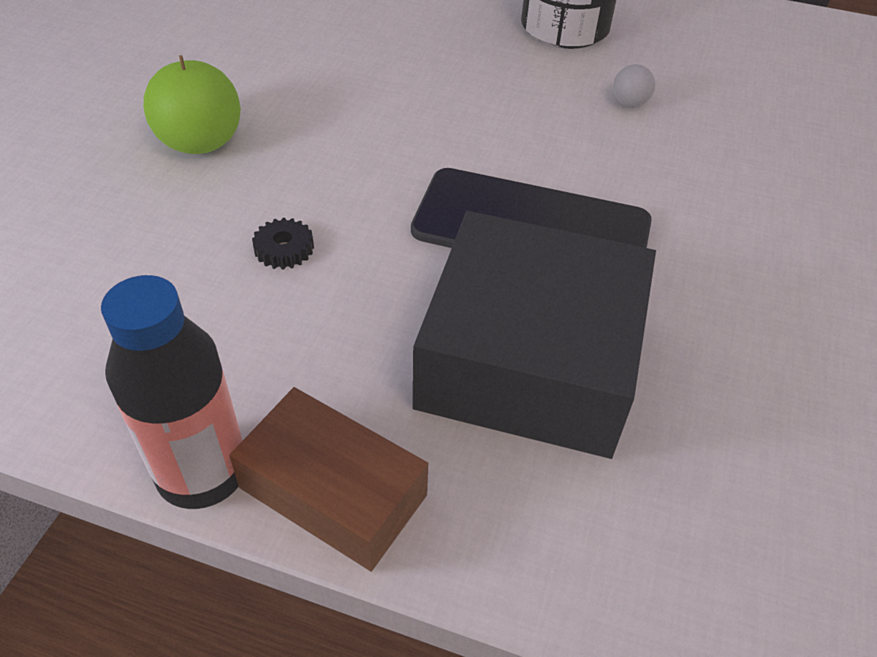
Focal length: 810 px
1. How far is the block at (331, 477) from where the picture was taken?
38.5cm
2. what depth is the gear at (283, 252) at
51.5cm
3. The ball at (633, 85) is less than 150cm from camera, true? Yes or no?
yes
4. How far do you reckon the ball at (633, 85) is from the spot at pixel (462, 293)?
29.4cm
